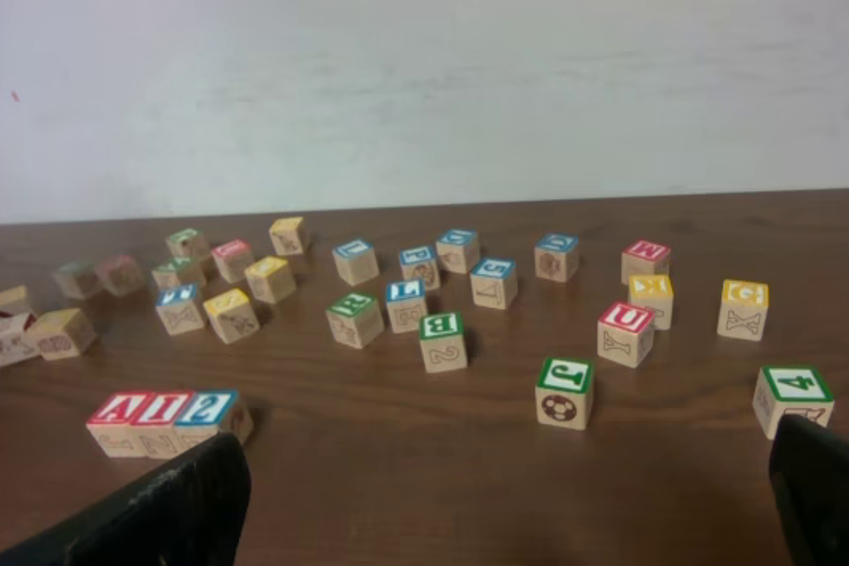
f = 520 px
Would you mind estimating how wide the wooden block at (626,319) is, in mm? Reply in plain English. Somewhere near 39 mm.
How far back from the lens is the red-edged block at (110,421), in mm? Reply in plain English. That's 316 mm.
